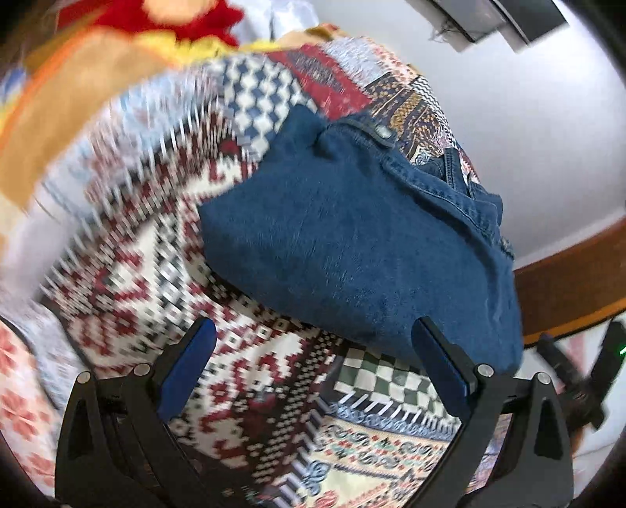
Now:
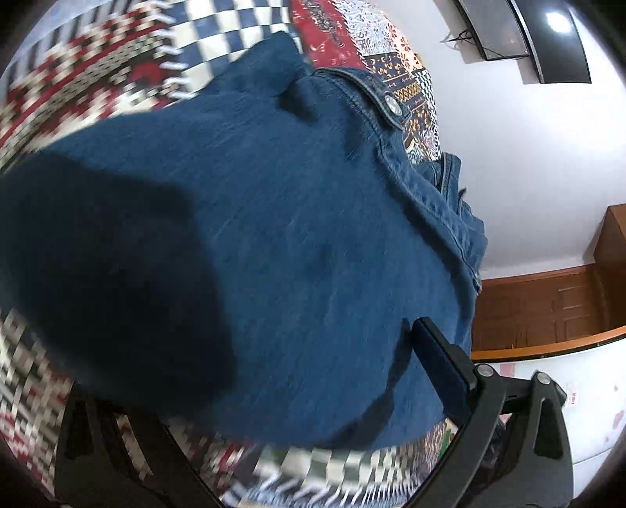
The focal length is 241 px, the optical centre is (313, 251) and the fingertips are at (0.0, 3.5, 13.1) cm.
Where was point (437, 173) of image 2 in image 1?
[440, 166]
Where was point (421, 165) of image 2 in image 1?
[427, 163]
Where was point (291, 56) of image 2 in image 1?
[310, 119]
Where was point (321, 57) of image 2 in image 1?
[330, 108]
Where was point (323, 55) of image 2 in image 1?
[331, 106]
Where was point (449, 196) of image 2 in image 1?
[455, 181]
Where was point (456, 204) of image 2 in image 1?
[465, 187]
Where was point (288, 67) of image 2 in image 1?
[311, 127]
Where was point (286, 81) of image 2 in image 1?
[313, 137]
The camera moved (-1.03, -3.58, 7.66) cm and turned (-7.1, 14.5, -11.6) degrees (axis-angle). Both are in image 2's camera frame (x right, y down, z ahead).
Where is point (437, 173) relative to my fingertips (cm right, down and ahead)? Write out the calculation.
In image 1: (440, 166)
Lens distortion: too large to triangulate
Estimated depth ≈ 22.4 cm
Right of the camera ≈ 13.3 cm
Down from the camera ≈ -8.3 cm
From the fingertips = (right, down, depth) − fingertips = (13.3, -8.3, 22.4) − (0.0, 3.5, 13.1) = (13.3, -11.8, 9.3) cm
Between the fingers? no
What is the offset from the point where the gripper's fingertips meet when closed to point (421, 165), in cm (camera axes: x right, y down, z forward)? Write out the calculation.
In image 1: (427, 163)
Lens distortion: too large to triangulate
Estimated depth ≈ 23.2 cm
Right of the camera ≈ 11.8 cm
Down from the camera ≈ -9.4 cm
From the fingertips = (right, down, depth) − fingertips = (11.8, -9.4, 23.2) − (0.0, 3.5, 13.1) = (11.8, -12.9, 10.1) cm
Between the fingers? no
